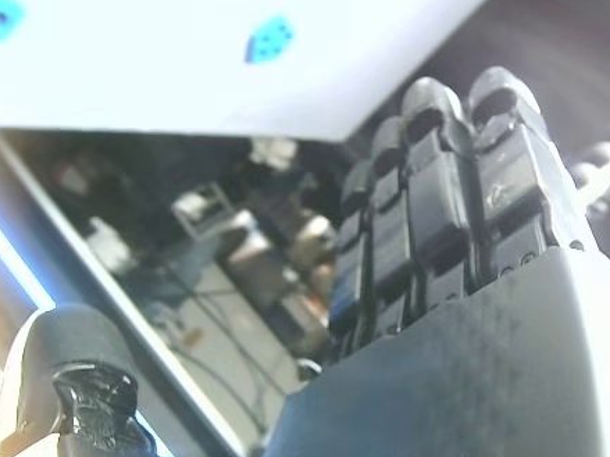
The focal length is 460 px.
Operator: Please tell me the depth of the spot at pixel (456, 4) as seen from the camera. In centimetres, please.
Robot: 58.7
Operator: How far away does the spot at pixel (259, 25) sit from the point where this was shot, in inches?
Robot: 15.8
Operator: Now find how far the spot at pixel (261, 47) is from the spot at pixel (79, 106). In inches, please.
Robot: 6.2
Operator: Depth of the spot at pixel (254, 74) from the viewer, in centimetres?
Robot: 45.6
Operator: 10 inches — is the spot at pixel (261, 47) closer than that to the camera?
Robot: No.
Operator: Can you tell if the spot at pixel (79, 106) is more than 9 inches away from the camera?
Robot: Yes.
